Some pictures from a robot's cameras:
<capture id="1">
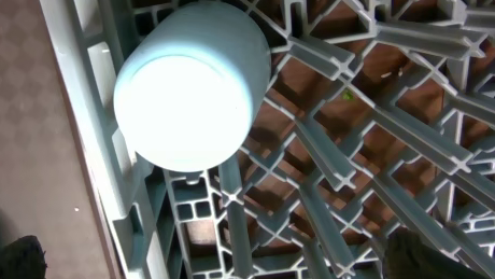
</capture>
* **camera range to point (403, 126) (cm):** 21.2
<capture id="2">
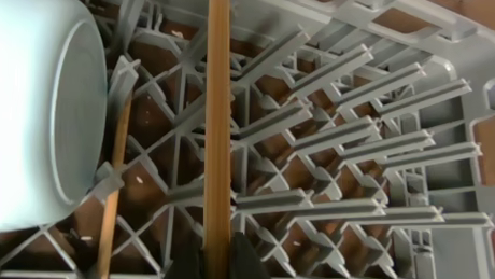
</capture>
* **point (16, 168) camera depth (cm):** 10.7
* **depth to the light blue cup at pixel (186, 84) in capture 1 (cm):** 13.0
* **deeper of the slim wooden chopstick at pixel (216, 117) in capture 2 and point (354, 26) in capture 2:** point (354, 26) in capture 2
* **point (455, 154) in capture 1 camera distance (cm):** 17.1
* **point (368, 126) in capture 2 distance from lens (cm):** 23.2
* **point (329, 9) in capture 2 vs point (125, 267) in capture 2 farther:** point (329, 9) in capture 2
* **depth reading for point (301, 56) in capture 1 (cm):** 19.4
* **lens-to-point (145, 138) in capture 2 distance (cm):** 24.3
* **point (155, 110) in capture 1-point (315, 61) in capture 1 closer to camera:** point (155, 110) in capture 1
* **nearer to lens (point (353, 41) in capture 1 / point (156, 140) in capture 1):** point (156, 140) in capture 1
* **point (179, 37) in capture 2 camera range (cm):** 27.3
